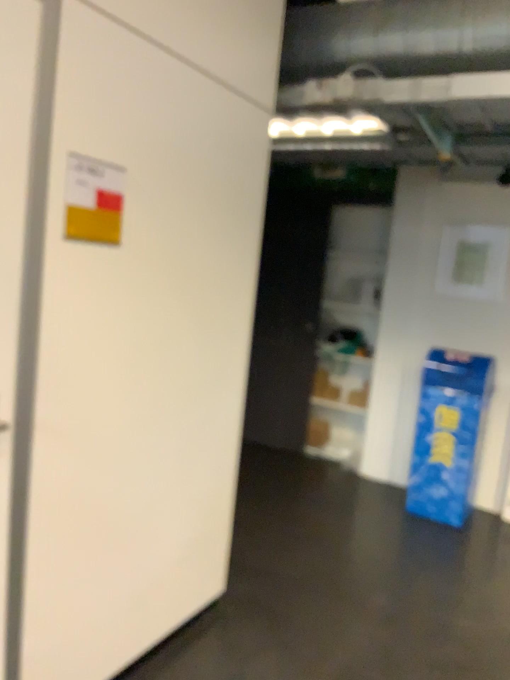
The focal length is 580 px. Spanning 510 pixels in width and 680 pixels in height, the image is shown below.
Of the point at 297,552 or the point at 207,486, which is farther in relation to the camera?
the point at 297,552

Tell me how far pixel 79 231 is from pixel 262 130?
105 centimetres

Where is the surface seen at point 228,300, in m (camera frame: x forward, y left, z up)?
(2.26, 0.11, 0.15)

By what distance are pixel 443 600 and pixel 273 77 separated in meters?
2.47

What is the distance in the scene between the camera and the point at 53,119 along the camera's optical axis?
56.2 inches

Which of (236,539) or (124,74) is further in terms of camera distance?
(236,539)

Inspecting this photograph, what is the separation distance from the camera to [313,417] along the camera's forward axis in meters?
4.83

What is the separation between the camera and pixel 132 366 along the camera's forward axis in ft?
6.01

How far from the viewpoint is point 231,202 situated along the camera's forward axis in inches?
85.7

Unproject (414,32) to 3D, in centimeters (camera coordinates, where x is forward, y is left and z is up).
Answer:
(230, -62, 120)

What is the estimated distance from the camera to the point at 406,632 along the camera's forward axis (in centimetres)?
250

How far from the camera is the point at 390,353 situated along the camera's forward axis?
14.0 feet

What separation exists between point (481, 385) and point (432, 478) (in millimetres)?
665

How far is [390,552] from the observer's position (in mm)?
3191

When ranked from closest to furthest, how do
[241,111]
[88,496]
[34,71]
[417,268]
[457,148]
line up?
[34,71], [88,496], [241,111], [457,148], [417,268]

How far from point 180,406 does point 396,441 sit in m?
2.56

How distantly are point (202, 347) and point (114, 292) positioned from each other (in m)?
0.53

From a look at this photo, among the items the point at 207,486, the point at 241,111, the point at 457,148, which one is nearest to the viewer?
the point at 241,111

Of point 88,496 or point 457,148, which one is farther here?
point 457,148

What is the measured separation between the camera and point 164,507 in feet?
6.88

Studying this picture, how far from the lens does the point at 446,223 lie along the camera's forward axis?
4035mm

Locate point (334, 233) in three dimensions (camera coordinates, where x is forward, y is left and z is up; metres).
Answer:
(4.77, -0.64, 0.85)

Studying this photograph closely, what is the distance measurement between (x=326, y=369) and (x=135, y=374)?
122 inches
